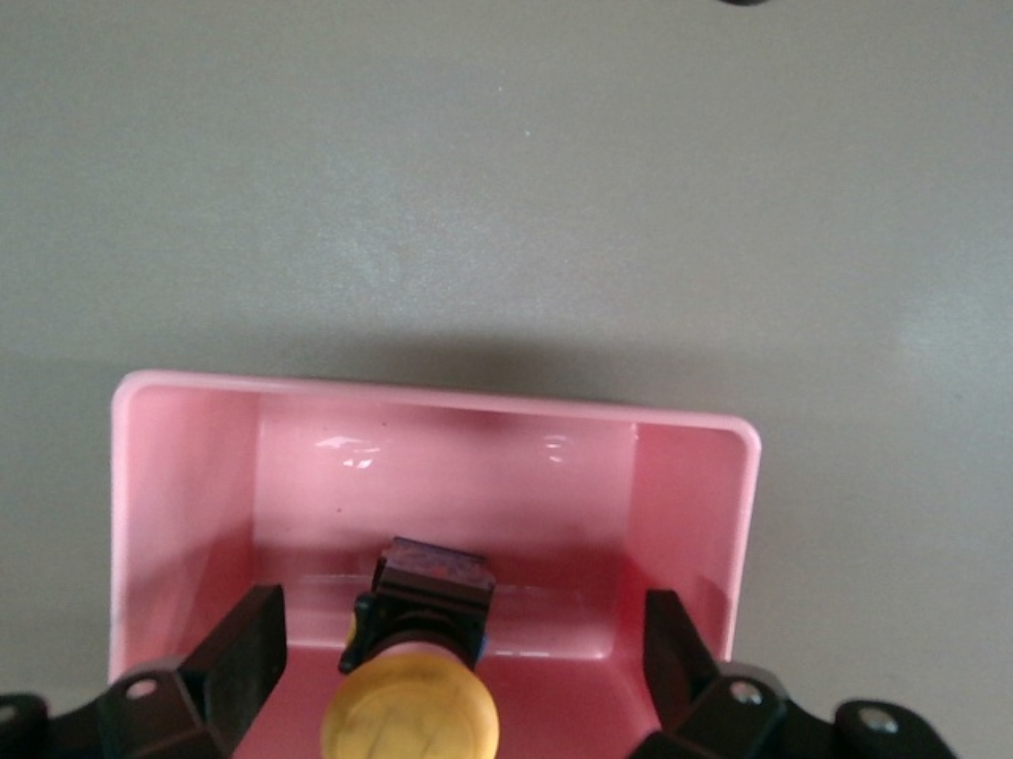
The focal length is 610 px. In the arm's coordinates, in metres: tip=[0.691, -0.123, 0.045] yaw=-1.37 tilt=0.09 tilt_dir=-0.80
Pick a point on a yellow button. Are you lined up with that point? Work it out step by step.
Yellow button: pixel (412, 713)
Where the gripper would land: (470, 604)
Offset right in the image ≈ -0.013 m
Offset up in the image ≈ -0.008 m
Image right, in the arm's axes = (cos(yaw), sin(yaw)) = (cos(-1.37), sin(-1.37)) = (0.199, -0.980)
Image up, in the arm's axes = (-sin(yaw), cos(yaw)) = (0.980, 0.199)
Move = offset right * image right + offset up * image up = -0.013 * (0.199, -0.980) + (-0.008) * (0.980, 0.199) = (-0.010, 0.011) m
New position = tip + move = (0.691, -0.123) + (-0.010, 0.011) = (0.681, -0.112) m
Length of the move = sqrt((-0.010)^2 + 0.011^2) = 0.015 m
Lined up (within 0.02 m)? 0.015 < 0.02, so yes
